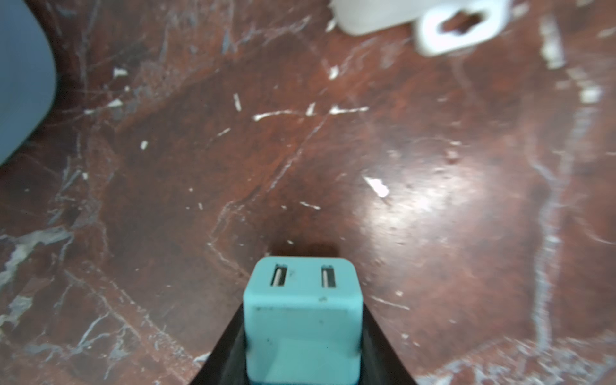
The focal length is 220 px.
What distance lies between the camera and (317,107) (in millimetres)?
83

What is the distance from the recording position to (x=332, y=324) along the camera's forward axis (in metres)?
0.069

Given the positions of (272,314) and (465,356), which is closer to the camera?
(272,314)

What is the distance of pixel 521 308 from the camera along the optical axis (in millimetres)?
101

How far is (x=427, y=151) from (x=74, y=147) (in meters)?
0.145

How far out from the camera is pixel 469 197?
0.293 feet

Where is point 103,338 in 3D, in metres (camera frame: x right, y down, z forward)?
(-0.107, 0.072, 0.113)

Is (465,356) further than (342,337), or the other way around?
(465,356)

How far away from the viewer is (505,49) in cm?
7.7

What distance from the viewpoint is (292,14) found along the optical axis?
76mm

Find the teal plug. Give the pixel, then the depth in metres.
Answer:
(302, 300), 0.069 metres

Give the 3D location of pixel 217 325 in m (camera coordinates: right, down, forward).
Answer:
(-0.045, 0.063, 0.109)

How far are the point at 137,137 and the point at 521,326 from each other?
191 mm

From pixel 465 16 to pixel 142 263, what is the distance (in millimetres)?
161

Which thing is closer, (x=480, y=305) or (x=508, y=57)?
(x=508, y=57)

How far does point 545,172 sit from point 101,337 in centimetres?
21.9

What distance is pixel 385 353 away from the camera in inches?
2.55

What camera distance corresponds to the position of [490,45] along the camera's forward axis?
77 millimetres
